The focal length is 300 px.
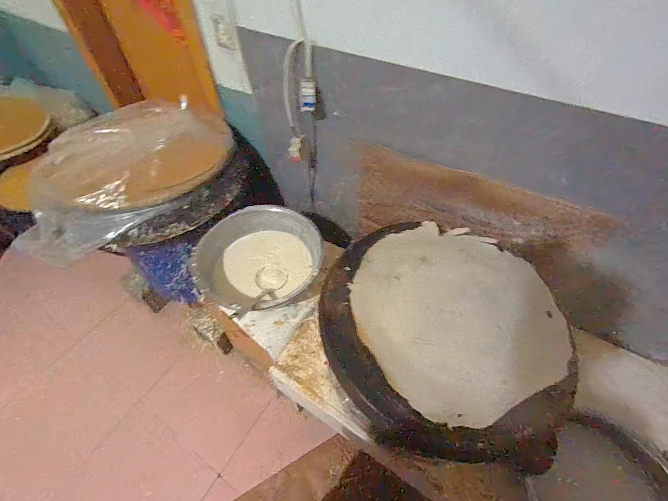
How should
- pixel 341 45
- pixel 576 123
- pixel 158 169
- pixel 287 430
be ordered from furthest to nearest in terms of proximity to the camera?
pixel 287 430 > pixel 158 169 > pixel 341 45 > pixel 576 123

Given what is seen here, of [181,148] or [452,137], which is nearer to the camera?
[452,137]

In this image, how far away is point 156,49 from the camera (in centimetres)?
133.5

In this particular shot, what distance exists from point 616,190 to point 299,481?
1368 millimetres

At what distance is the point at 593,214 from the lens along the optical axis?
2.257ft

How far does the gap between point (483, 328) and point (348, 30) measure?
0.817m

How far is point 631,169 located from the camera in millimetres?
580

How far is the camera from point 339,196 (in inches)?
46.03

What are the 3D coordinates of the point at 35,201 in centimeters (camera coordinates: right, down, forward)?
(-100.4, -16.6, 99.9)

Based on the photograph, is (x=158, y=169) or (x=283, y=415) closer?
(x=158, y=169)

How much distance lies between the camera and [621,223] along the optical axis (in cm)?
65.0

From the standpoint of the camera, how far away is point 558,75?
0.587 metres

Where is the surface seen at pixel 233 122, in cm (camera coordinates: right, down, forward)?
(-40.7, -52.3, 120.8)

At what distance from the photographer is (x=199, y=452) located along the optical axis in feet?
4.075

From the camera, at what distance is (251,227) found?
1129 mm

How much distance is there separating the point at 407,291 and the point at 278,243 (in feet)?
1.921

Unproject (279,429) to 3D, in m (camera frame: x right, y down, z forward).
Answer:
(-0.248, 0.819, 1.361)

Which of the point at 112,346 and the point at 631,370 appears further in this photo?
the point at 112,346

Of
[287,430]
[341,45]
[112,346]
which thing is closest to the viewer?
[341,45]

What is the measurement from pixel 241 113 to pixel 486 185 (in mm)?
931

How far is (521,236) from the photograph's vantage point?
0.844 meters

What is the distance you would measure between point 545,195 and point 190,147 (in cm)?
109.2

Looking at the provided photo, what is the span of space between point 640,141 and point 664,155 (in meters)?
0.042
